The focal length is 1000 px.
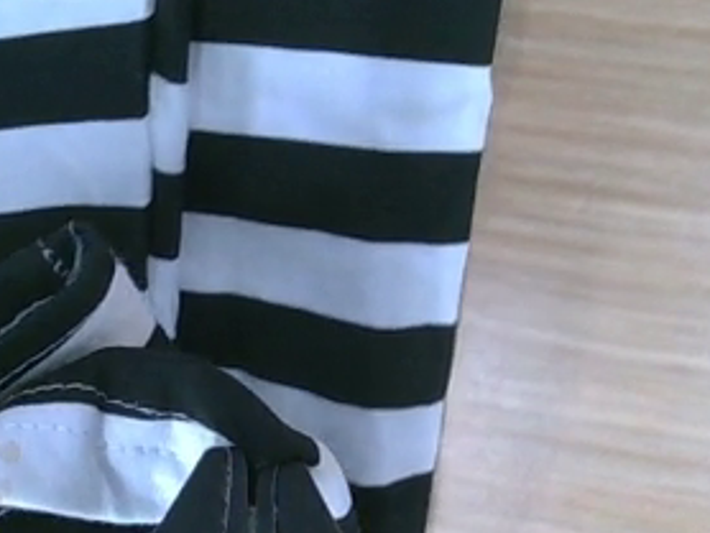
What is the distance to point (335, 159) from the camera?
0.214 m

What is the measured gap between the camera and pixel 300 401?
0.756 ft

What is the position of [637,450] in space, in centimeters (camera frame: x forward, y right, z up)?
(22.5, 6.2, -4.1)

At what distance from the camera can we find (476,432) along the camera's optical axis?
23.2 cm

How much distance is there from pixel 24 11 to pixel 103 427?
0.362 feet

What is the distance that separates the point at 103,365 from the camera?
152mm

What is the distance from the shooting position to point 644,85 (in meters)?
0.204

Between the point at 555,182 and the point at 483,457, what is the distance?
0.066 meters

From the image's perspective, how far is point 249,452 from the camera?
0.453 feet

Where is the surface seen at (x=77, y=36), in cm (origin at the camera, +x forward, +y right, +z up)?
(21.4, -5.9, 4.9)

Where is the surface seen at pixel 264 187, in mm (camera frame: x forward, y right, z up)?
(219, -20, 17)

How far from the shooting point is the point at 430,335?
0.221 meters

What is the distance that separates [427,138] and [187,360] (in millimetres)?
82

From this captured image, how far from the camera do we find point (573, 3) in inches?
7.96

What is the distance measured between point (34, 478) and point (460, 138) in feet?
0.369

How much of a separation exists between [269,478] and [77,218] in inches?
4.70

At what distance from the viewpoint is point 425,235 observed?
0.707 feet
